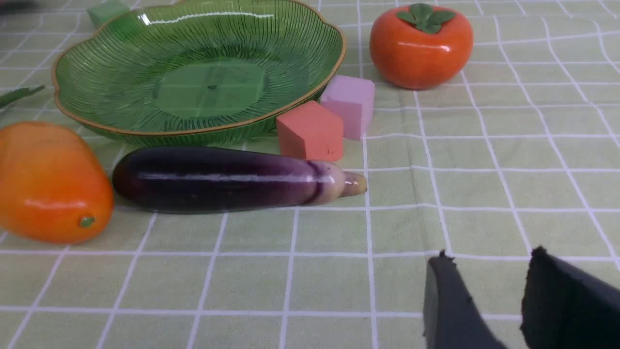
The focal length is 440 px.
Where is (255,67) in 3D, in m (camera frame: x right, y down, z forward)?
(-0.063, -0.114, 0.435)

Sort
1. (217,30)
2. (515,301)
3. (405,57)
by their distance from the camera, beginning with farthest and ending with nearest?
(217,30) → (405,57) → (515,301)

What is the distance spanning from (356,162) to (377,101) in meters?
0.08

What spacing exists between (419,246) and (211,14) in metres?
0.34

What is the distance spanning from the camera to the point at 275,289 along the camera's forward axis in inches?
9.91

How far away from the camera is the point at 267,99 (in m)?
0.39

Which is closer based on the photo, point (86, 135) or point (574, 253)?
point (574, 253)

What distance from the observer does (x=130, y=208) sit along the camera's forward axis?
30.2 cm

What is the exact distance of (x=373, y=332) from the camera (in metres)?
0.23

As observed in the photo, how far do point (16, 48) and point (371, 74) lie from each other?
1.307ft

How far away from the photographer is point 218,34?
18.34 inches

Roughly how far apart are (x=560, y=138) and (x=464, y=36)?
0.11 meters

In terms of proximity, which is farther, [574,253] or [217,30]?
[217,30]

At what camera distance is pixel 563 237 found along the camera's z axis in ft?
0.89

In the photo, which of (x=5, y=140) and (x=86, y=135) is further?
(x=86, y=135)

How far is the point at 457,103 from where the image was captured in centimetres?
37.9

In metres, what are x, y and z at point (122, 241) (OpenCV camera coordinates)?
(-0.126, 0.038, 0.282)

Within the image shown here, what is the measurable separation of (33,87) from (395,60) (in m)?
0.34

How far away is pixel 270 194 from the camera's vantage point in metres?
0.28

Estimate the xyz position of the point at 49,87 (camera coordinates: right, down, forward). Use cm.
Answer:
(-26.0, -9.1, 42.6)

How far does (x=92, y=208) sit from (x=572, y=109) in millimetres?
366

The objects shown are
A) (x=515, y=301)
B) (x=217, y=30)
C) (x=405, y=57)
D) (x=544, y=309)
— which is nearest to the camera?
(x=544, y=309)

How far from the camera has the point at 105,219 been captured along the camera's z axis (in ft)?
0.86
